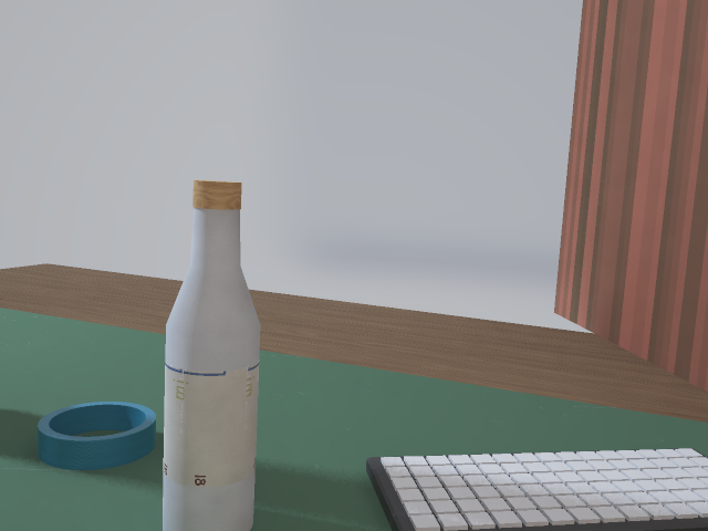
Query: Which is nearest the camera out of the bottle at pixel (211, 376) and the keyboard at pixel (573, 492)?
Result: bottle
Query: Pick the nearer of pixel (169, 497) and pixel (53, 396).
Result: pixel (169, 497)
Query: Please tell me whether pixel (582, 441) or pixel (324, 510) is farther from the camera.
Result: pixel (582, 441)
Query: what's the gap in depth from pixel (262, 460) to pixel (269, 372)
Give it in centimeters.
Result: 25.2
